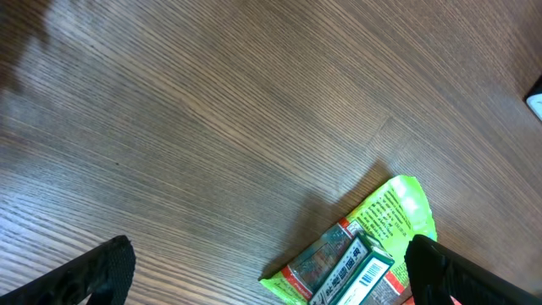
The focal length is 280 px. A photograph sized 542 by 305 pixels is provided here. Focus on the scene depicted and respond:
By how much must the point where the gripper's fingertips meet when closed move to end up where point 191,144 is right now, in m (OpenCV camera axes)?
(-0.063, -0.041, 0.124)

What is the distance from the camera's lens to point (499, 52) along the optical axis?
0.28m

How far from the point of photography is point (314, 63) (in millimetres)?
229

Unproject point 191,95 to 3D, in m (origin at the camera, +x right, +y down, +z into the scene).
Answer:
(-0.061, -0.044, 0.210)

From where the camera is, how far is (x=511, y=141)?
319 millimetres

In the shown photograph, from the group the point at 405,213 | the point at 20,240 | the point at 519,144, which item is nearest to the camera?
the point at 20,240

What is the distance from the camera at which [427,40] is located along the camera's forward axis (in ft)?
0.83

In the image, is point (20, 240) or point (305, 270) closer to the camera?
point (20, 240)

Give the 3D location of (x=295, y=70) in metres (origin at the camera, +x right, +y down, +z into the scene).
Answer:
(0.020, -0.068, 0.227)

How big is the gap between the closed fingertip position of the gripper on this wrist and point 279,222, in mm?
170

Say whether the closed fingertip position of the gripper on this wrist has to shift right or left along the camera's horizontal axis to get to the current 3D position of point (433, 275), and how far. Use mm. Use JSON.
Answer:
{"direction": "right", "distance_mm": 49}

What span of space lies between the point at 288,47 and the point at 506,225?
37.4cm

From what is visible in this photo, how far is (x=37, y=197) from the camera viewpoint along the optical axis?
0.20 metres

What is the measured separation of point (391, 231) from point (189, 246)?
7.59 inches

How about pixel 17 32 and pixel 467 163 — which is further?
pixel 467 163

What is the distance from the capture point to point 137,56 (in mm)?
193

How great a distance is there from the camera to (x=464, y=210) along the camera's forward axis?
12.95 inches

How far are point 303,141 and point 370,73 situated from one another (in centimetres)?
8.6

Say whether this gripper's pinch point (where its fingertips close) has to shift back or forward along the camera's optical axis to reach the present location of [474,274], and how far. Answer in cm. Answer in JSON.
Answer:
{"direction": "back", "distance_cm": 2.9}

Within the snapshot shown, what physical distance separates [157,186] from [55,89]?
97 millimetres

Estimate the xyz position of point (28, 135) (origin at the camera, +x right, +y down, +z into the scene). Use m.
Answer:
(-0.169, -0.012, 0.188)

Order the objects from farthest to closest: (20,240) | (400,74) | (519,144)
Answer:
(519,144), (400,74), (20,240)

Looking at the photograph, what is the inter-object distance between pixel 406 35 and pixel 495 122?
159 millimetres

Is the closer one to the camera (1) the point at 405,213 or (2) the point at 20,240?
(2) the point at 20,240

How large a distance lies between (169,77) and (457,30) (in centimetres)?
26.5

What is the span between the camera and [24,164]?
192mm

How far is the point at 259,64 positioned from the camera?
0.22 metres
